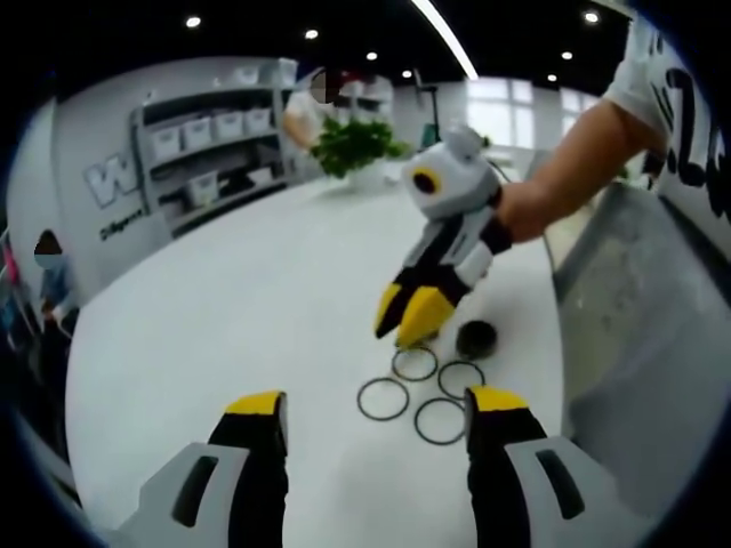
the wheel at (476,338) camera range:
0.7 ft
nearer item, the plant at (353,143) vs pixel (233,97):
the plant at (353,143)
closer: pixel (487,393) or pixel (298,103):
pixel (487,393)
closest to lens, pixel (209,249) or pixel (475,117):
pixel (209,249)
distance from camera to pixel (265,129):
6.0 ft
pixel (232,129) depth:
5.2 ft
